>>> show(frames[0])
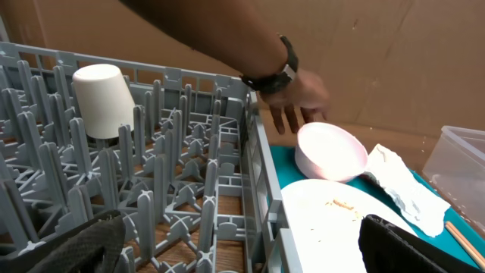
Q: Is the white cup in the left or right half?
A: Left
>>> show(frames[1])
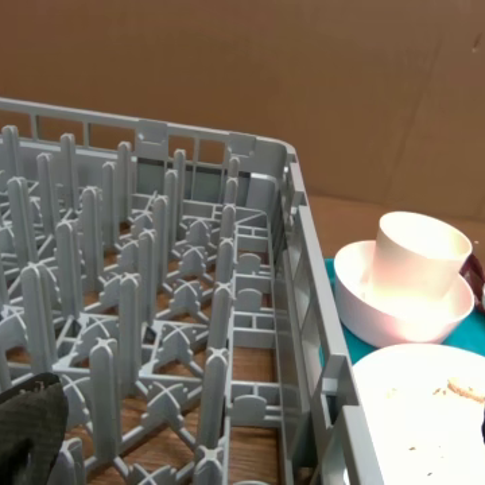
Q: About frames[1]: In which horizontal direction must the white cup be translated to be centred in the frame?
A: Left
